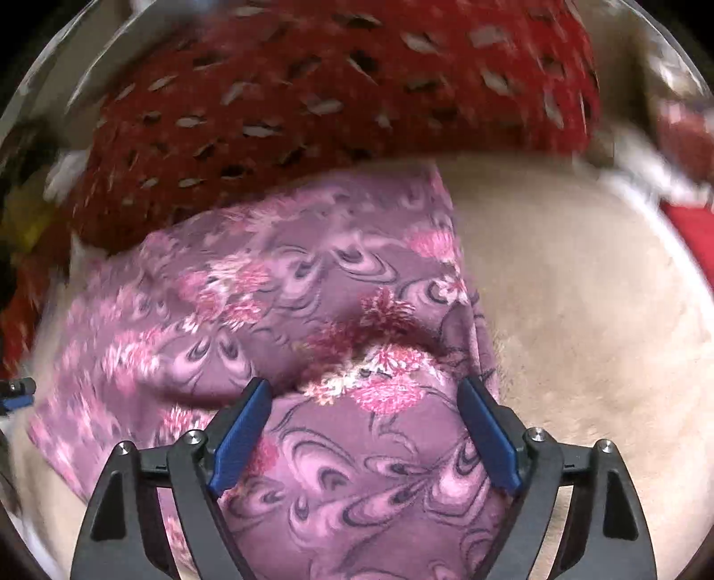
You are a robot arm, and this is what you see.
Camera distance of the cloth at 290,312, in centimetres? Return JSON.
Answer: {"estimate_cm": 12.4}
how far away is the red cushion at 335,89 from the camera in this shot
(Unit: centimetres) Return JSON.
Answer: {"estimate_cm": 23.0}
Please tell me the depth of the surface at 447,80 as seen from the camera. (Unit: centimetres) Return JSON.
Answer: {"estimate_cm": 20.9}
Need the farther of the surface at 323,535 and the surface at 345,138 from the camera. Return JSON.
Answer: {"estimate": "surface at 345,138"}
